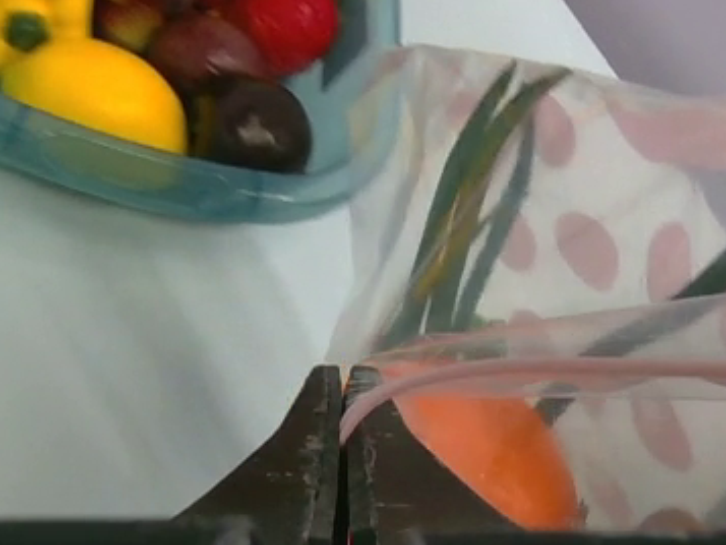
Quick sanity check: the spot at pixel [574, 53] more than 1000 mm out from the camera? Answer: no
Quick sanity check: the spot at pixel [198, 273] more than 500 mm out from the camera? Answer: no
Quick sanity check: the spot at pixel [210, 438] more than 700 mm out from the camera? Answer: no
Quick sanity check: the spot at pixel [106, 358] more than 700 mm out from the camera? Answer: no
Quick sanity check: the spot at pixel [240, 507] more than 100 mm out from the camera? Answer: no
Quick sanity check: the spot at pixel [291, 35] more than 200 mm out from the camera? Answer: yes
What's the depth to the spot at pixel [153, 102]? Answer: 360 mm
